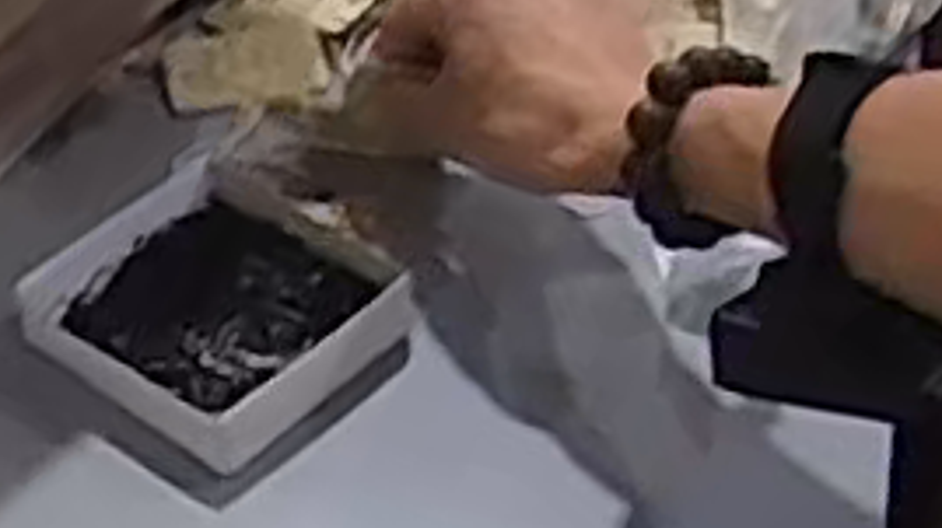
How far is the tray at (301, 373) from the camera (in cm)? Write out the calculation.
Edge pixels: (14, 289), (416, 317)
Actual size ≈ 14.4 cm
Size in pixels = √((416 − 14)² + (317 − 289)²) = 403 px
Focal length ≈ 2030 px
Distance = focal length × actual size ÷ size in pixels = 2030 × 14.4 ÷ 403 = 72.5 cm
